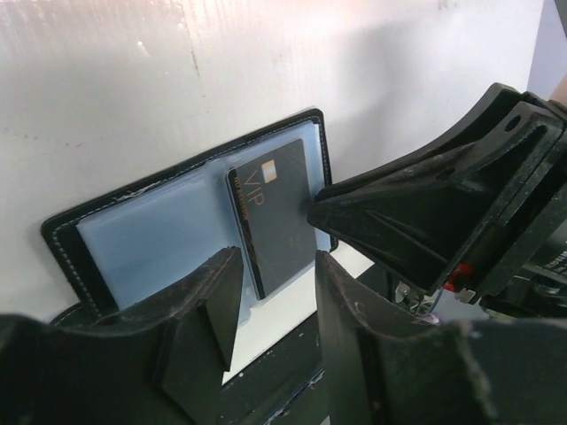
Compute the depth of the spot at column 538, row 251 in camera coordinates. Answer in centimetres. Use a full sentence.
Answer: The distance from the camera to the spot at column 538, row 251 comes out to 16.6 centimeters.
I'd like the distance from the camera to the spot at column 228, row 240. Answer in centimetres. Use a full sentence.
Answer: The camera sees the spot at column 228, row 240 at a depth of 18.8 centimeters.
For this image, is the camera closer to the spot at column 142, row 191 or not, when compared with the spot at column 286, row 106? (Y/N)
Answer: Y
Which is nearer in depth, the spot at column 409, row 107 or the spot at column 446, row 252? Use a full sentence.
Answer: Comparing the spot at column 409, row 107 with the spot at column 446, row 252, the nearer to the camera is the spot at column 446, row 252.
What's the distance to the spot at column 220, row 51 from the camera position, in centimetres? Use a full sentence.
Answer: In this image, the depth of the spot at column 220, row 51 is roughly 16.1 centimeters.
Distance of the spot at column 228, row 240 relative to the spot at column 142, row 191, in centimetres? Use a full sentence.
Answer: Between the spot at column 142, row 191 and the spot at column 228, row 240, the distance is 5.4 centimeters.
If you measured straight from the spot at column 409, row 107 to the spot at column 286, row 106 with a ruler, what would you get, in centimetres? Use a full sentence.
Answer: As the crow flies, the spot at column 409, row 107 to the spot at column 286, row 106 is 13.8 centimeters.
